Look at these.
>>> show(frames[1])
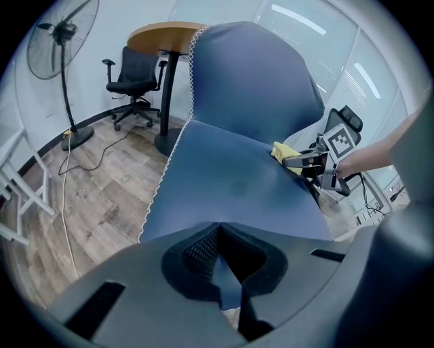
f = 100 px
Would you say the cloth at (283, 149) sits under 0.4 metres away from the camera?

Yes

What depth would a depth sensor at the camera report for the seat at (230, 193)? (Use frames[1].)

0.158 metres

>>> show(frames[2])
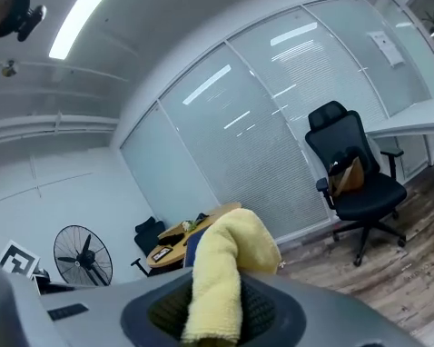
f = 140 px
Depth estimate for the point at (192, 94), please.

1.517 metres

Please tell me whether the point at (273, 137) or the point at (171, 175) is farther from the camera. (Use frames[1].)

The point at (273, 137)

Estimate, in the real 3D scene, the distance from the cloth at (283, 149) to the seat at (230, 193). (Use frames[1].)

0.228 metres

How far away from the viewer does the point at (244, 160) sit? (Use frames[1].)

0.233 metres

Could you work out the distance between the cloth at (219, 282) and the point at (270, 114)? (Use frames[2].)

1.458 metres

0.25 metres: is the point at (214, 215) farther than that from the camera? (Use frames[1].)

No

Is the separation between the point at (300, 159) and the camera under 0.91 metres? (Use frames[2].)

No

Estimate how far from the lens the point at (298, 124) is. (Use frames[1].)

0.294 metres

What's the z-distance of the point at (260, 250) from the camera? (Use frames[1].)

0.053 metres

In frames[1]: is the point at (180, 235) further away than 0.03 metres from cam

Yes

